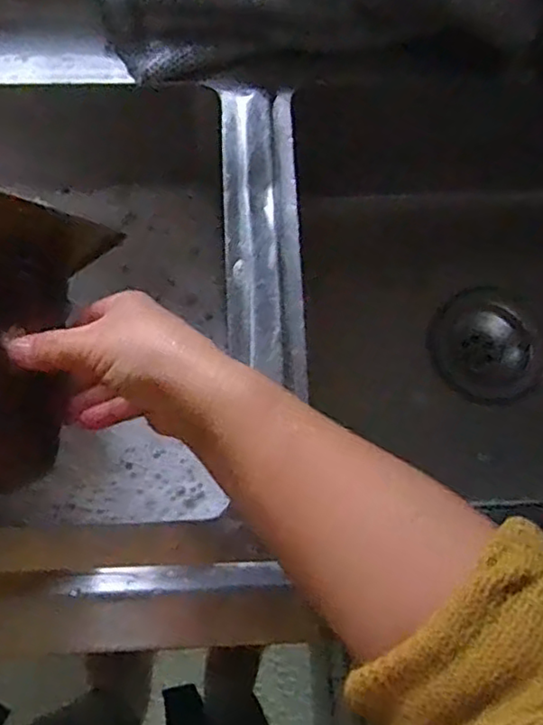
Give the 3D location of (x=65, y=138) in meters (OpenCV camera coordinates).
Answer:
(-0.186, -0.201, 0.570)

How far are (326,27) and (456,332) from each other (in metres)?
0.31

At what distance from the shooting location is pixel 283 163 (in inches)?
17.80

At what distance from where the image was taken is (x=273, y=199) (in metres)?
0.44

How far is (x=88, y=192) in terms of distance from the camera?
0.59 metres

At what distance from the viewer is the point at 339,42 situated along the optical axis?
0.47m

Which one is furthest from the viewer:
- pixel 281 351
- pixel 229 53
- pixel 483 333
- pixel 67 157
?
pixel 483 333

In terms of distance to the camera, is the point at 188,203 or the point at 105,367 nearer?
the point at 105,367

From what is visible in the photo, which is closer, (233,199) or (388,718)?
(388,718)

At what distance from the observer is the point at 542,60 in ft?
1.69

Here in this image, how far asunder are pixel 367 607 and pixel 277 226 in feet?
0.86

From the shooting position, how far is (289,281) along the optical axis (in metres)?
0.43

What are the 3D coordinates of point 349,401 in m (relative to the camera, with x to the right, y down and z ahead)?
(0.074, 0.037, 0.620)

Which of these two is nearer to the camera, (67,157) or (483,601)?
(483,601)

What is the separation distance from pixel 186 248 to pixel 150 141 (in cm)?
10.3

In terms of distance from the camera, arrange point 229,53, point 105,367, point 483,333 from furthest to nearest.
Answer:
point 483,333
point 229,53
point 105,367

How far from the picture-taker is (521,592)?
0.783 feet

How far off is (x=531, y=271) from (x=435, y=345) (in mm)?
124

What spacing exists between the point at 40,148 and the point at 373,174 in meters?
0.30

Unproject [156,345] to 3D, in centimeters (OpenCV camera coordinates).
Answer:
(-5.5, -0.8, 30.5)

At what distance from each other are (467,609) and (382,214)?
0.44 meters

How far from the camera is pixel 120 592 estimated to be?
15.13 inches

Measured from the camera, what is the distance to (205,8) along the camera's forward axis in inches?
17.41
